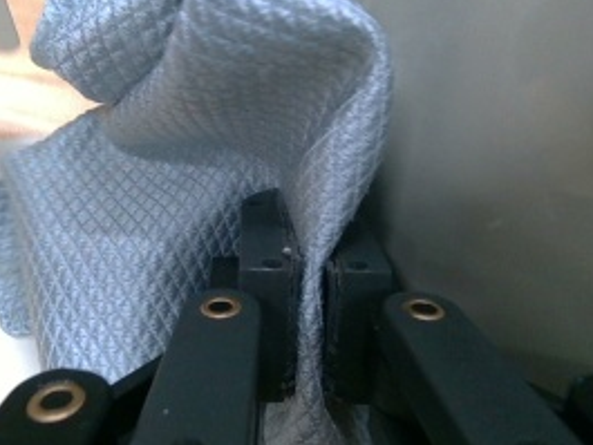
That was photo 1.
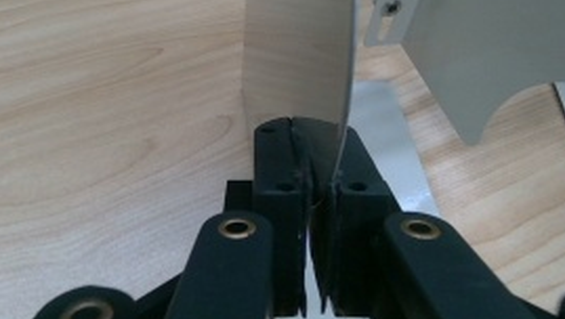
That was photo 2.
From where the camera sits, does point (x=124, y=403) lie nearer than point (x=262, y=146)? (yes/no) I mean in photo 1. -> Yes.
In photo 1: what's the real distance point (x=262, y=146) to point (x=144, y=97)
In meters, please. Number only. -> 0.026
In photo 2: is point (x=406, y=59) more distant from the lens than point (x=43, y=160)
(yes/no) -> Yes.
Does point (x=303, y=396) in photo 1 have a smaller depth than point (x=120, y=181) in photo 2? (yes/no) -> Yes.
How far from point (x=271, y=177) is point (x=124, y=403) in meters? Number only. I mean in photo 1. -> 0.056
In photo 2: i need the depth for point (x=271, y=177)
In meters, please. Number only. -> 0.086
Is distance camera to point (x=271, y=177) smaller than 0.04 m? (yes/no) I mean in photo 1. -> No.
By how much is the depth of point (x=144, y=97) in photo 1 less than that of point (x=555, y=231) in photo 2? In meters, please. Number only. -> 0.131
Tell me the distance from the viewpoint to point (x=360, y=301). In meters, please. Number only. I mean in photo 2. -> 0.085
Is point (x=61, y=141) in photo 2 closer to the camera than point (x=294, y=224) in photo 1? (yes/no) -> No.
